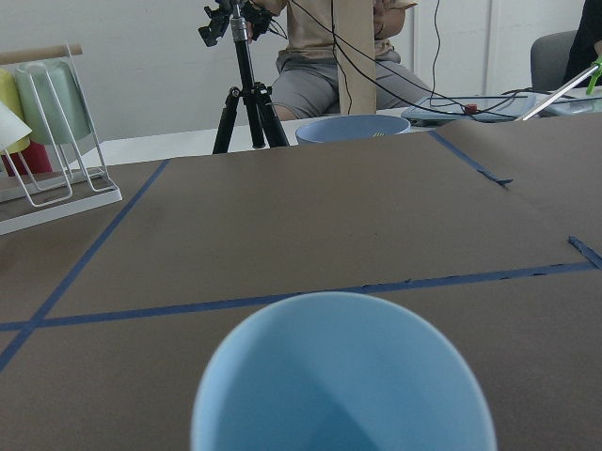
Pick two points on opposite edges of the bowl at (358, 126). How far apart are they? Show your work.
True size ≈ 19.7 cm
Opposite edges: (295, 133), (407, 120)
Size in pixels = √((407 - 295)² + (133 - 120)²) = 113 px
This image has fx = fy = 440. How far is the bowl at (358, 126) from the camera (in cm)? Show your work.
Depth = focal length × true size / size in pixels = 440 × 19.7 / 113 = 76.7 cm
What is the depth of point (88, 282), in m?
0.356
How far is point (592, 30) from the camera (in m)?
1.399
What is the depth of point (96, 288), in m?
0.346
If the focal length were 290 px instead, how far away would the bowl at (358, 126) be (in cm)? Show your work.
Depth = focal length × true size / size in pixels = 290 × 19.7 / 113 = 50.6 cm
